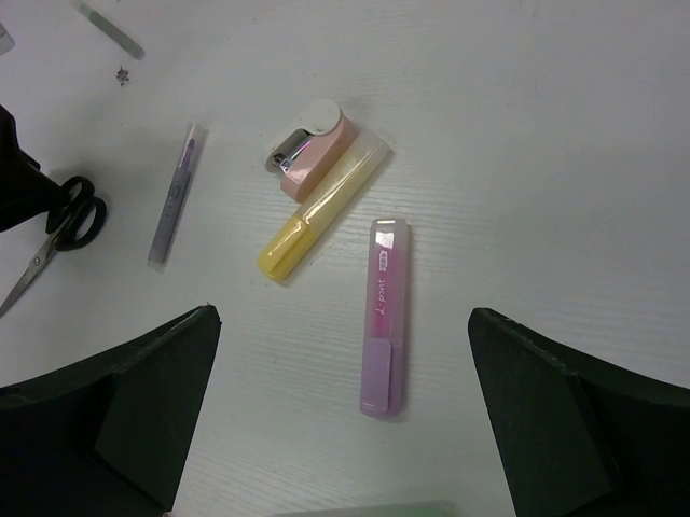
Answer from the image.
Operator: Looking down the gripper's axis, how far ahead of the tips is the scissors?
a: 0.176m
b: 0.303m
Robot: a
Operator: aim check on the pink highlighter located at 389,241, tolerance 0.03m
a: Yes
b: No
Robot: b
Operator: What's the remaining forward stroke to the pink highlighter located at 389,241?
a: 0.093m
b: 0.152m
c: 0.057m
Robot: a
